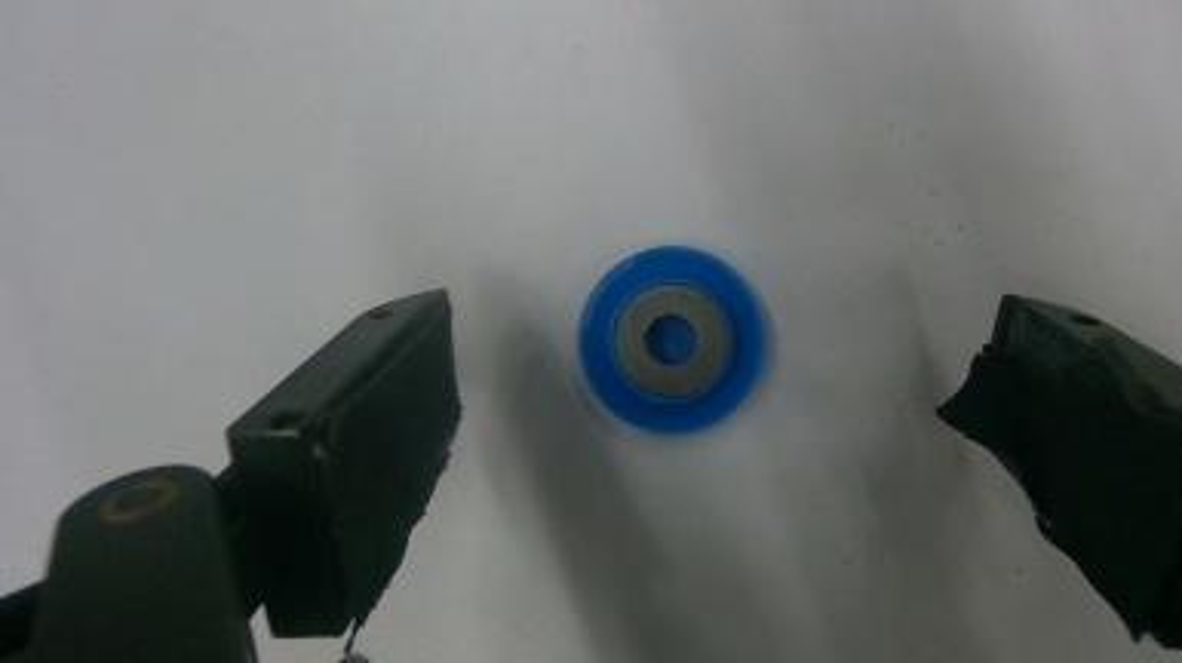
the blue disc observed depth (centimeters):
10.8
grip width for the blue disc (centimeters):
3.0
